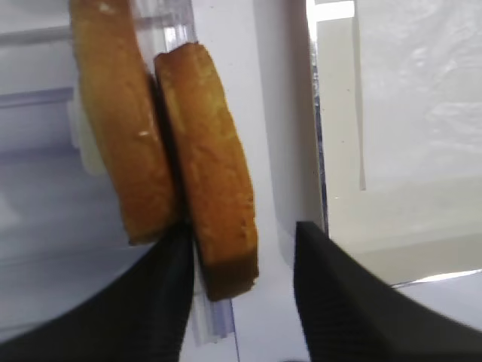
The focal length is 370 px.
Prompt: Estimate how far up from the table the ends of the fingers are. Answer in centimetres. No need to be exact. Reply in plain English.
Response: I'd estimate 9 centimetres.

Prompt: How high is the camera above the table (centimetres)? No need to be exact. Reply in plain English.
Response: It's 20 centimetres up.

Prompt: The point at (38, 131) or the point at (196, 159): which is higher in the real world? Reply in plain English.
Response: The point at (196, 159) is higher.

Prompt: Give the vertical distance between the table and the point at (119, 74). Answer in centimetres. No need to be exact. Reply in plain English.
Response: It's 10 centimetres up.

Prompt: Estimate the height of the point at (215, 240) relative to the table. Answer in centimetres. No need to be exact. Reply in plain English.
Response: It's 11 centimetres up.

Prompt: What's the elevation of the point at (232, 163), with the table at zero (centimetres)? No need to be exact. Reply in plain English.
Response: Its height is 10 centimetres.

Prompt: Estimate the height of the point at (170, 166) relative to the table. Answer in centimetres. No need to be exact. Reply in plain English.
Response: Its height is 10 centimetres.

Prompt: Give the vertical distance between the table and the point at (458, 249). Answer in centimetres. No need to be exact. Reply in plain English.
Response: Its height is 0 centimetres.

